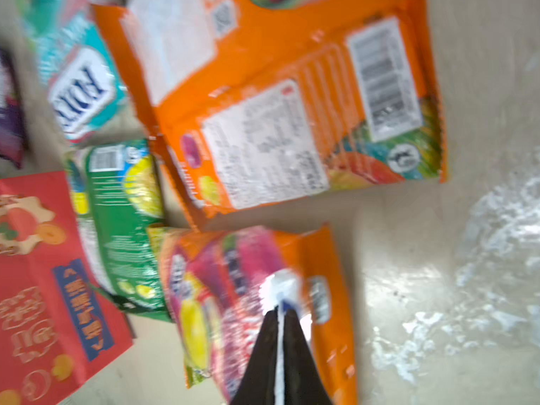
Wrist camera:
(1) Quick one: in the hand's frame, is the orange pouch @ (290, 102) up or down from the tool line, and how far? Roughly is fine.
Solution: up 3 in
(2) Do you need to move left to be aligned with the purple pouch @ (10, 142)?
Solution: yes
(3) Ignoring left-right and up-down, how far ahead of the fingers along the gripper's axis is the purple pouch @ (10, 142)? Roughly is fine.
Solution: about 9 in
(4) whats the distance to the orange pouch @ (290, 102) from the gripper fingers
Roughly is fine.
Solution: about 3 in
